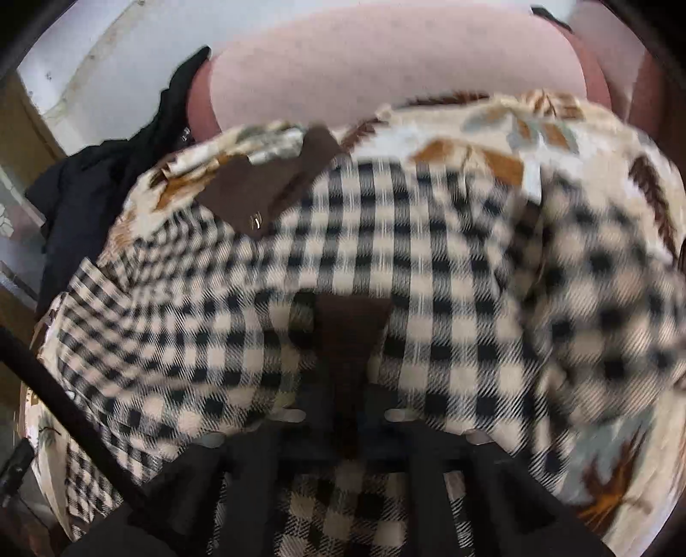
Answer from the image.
1. At what distance from the camera does pixel [332, 301] appear? Tell me briefly.
It's about 6.1 in away.
2. Is it the case that pixel [280, 426] lies farther from the camera than pixel [188, 183]? Answer yes or no.
No.
3. Measure how far pixel [332, 301] and pixel [280, 426] are from each other. Tell me briefly.
About 3.4 in.
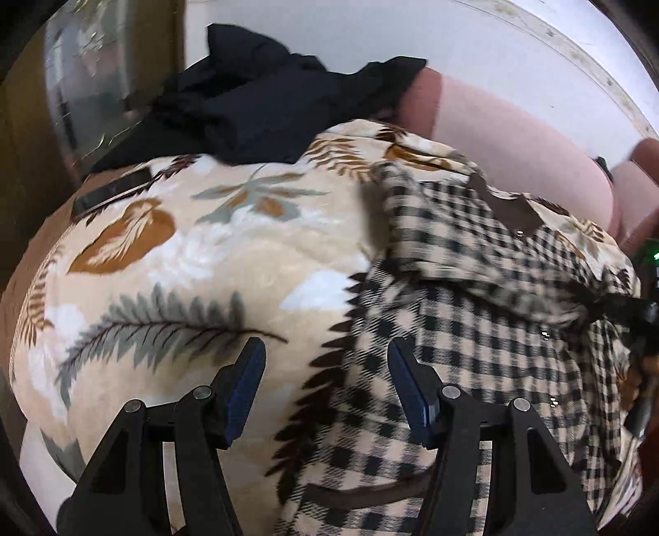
4. At what distance from the camera does pixel [318, 329] appear? Tell me briefly.
It's about 7.5 in away.
5. Is it the case that pixel [122, 241] lies farther from the camera than pixel [367, 168]? Answer yes or no.
No.
6. Measure how far pixel [318, 329] and pixel [433, 338] are from each other. Tell me briefly.
About 3.9 in.
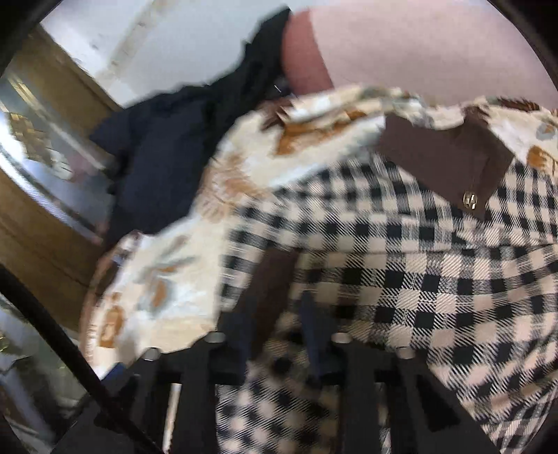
7. At what distance from the camera does pixel [207, 259] appear? Tell me briefly.
It's about 9.7 in away.
8. Is it the case that pixel [295, 324] lies farther from the camera than pixel [316, 71]? Answer yes or no.
No.
9. Measure how far pixel [418, 138] and pixel [295, 324] are from each other. Tell me briefly.
About 8.9 in.
